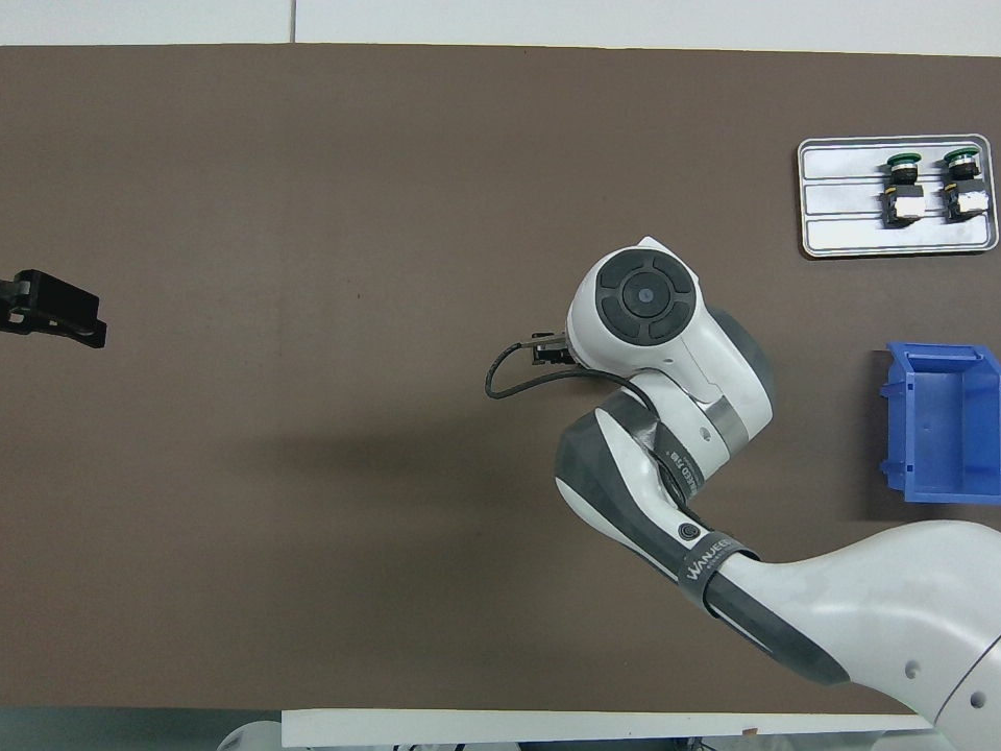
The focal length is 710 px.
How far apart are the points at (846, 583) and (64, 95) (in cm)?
104.3
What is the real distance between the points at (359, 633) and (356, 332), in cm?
35.0
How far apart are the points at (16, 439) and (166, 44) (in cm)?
51.1
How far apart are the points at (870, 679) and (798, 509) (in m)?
0.451
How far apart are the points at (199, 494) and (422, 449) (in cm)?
26.4
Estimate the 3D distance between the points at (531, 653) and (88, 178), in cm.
78.6
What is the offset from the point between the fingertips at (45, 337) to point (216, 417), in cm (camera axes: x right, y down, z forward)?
-0.5, 8.0, 26.6
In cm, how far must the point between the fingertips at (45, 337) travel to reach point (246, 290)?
28.6
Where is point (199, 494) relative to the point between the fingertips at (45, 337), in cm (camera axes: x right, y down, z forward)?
-2.1, 17.0, 26.0
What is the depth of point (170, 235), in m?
0.867
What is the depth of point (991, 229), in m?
0.859
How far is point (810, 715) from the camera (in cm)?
81.8
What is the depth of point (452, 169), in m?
0.878
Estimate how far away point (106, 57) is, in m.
0.884
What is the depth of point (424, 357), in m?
0.852
